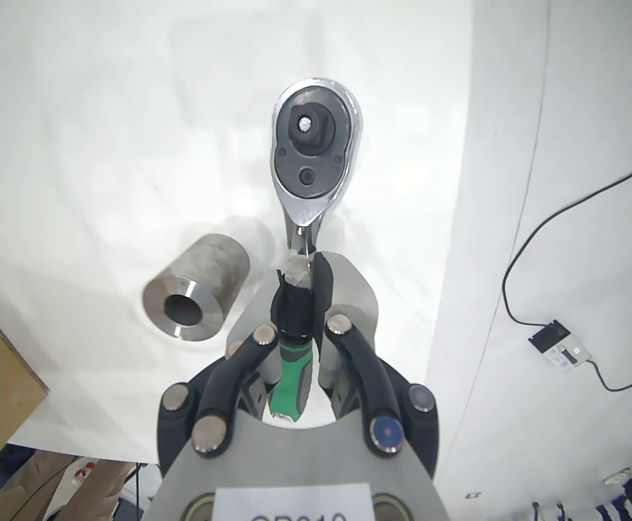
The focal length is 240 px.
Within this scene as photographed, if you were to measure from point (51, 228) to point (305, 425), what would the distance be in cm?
26.5

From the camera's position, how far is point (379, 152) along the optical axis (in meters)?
0.12

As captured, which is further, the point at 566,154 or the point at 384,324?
the point at 566,154

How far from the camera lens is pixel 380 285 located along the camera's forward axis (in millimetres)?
161

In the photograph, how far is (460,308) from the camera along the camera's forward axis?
2.889 feet

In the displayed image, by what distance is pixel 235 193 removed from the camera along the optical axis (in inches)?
5.26

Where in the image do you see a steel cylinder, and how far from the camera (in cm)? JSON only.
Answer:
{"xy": [198, 296], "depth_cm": 10.2}

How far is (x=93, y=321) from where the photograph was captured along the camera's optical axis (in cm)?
18.4

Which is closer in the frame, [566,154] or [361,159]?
[361,159]

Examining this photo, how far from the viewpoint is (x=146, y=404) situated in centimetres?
23.2

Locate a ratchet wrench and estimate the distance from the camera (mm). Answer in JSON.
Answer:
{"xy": [311, 148], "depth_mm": 88}

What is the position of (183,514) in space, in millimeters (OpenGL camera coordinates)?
(-26, -52, -44)

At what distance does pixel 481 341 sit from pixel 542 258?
394 mm

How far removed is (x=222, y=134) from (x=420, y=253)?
0.433 ft

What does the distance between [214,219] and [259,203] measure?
0.03 metres

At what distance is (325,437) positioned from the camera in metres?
0.06

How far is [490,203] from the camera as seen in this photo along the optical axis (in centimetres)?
70.7

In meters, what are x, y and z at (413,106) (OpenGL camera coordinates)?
(0.049, 0.071, -0.111)

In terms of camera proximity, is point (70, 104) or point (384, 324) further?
point (384, 324)
